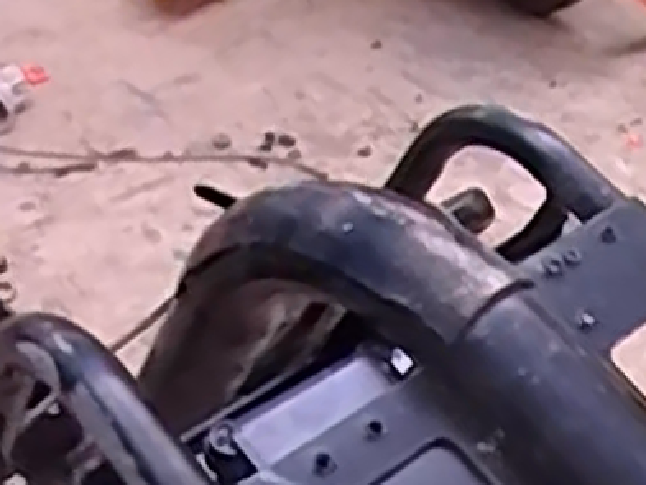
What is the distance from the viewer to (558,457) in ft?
1.08

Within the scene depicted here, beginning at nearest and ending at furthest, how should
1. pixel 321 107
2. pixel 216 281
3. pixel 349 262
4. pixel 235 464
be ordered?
pixel 235 464 < pixel 349 262 < pixel 216 281 < pixel 321 107

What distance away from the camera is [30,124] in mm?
1563

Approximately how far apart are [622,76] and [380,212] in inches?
55.49

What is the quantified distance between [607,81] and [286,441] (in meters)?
1.44

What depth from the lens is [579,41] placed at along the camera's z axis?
1735mm

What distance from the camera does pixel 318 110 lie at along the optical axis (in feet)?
5.58

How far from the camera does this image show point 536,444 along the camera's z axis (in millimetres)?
330

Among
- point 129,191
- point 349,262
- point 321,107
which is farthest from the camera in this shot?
point 321,107

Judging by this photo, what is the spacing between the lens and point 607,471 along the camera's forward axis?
32.2 cm

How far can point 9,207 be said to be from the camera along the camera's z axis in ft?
4.59

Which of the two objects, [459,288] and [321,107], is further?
[321,107]

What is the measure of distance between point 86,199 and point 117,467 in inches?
46.05

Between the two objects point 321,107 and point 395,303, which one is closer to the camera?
point 395,303

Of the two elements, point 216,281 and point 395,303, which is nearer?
point 395,303

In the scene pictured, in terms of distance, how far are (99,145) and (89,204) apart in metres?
0.14

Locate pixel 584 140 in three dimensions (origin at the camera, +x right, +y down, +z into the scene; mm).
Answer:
(343, -133, 1523)

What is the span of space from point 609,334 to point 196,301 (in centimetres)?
16.2

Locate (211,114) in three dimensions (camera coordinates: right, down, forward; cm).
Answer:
(-15.6, -18.0, 165.9)

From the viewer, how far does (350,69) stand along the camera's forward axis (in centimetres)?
173.4

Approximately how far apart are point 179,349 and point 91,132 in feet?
3.73

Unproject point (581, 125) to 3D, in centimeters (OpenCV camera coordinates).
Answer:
(34.6, -15.6, 155.4)

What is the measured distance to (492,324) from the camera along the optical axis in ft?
1.12
